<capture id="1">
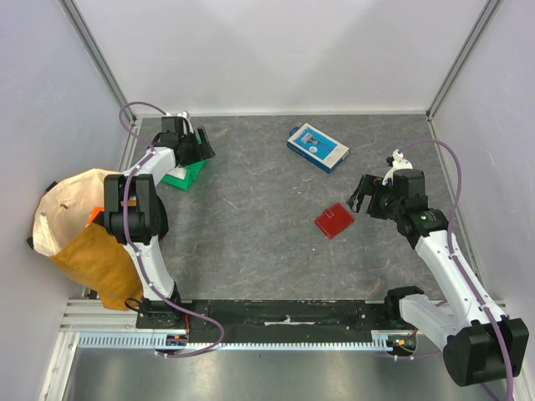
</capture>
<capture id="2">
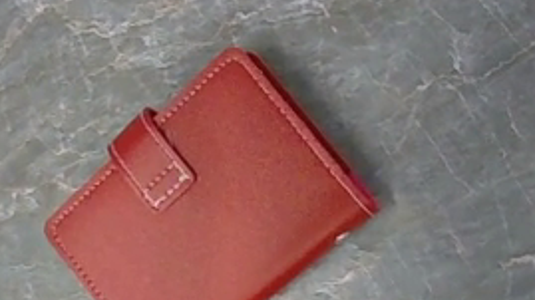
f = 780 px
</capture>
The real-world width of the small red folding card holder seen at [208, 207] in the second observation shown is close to 106 millimetres.
